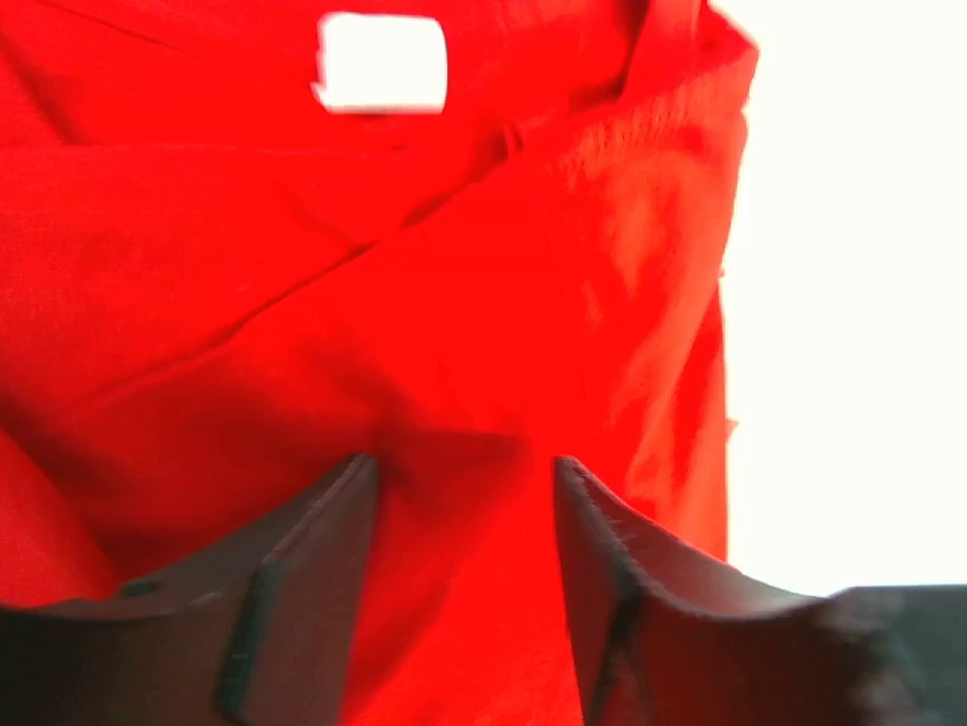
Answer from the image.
Query: How deep is the red cloth at (260, 288) relative to the fingertips, in the gripper's pointing direction?
Result: 1.3 centimetres
Query: Which side of the fingers is the red cloth at (260, 288) on, and how far over?
Result: 4.0 centimetres left
